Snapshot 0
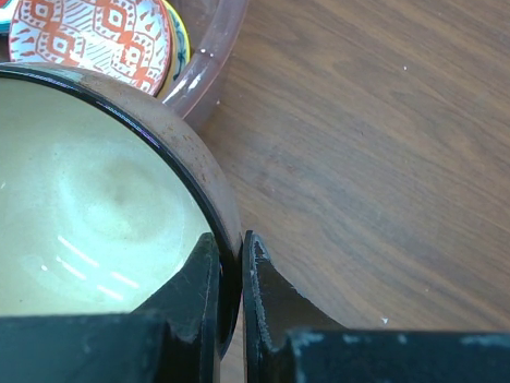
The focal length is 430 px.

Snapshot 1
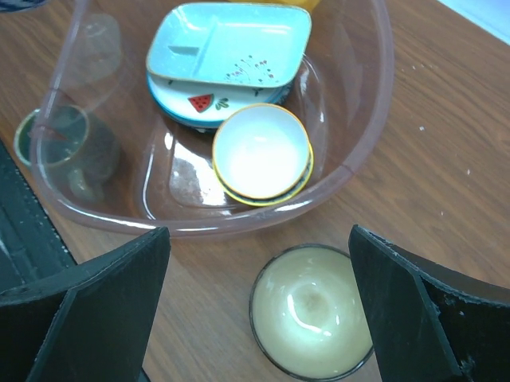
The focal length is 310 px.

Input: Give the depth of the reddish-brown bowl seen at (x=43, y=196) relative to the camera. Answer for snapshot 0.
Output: about 16.5 cm
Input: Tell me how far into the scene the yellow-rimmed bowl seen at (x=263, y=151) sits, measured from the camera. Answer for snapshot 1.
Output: about 37.3 cm
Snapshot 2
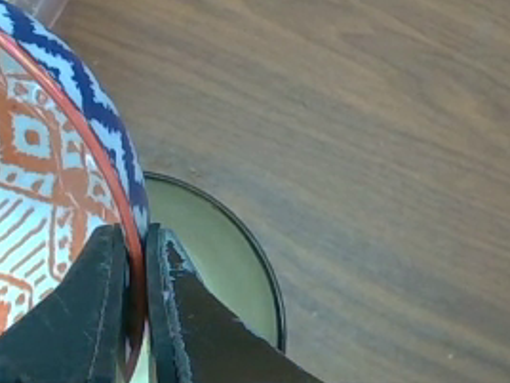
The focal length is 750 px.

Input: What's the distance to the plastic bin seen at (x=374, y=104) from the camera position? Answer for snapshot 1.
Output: about 27.7 cm
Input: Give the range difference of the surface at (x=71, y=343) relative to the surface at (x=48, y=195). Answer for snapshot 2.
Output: about -9.2 cm
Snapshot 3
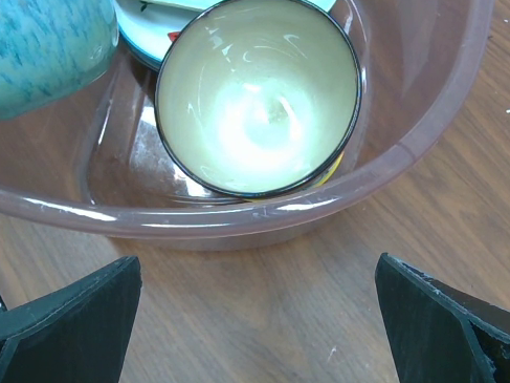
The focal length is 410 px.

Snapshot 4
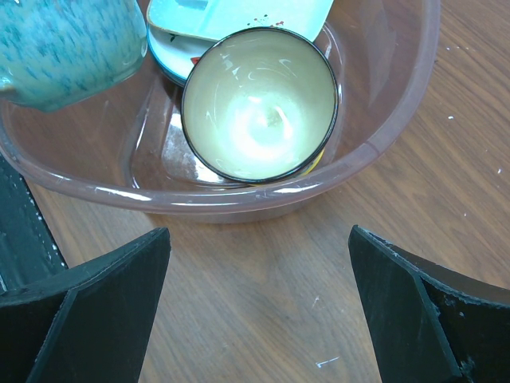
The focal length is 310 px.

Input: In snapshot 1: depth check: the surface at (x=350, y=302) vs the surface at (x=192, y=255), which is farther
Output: the surface at (x=192, y=255)
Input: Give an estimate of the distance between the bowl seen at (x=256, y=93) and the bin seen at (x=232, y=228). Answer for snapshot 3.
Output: about 14.2 cm
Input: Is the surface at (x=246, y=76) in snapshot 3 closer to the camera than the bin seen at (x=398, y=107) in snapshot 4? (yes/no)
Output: no
